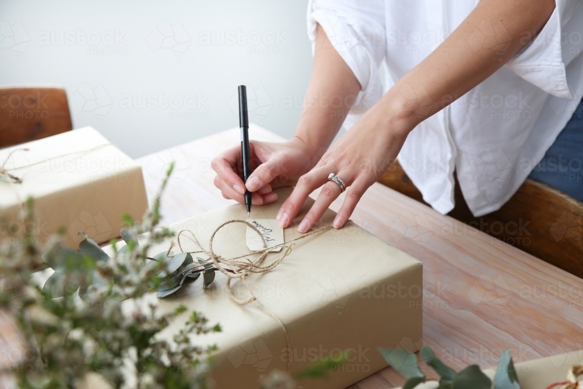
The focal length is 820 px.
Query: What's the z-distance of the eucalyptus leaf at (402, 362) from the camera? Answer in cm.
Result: 65.2 cm.
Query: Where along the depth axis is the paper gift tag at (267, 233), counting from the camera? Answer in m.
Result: 0.866 m.
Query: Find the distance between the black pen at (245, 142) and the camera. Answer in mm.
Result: 985 mm.
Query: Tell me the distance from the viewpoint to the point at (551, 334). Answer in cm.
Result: 82.4 cm.
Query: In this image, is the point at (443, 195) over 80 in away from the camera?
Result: Nope.
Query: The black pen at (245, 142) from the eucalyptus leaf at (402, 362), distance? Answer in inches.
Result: 16.2 in.
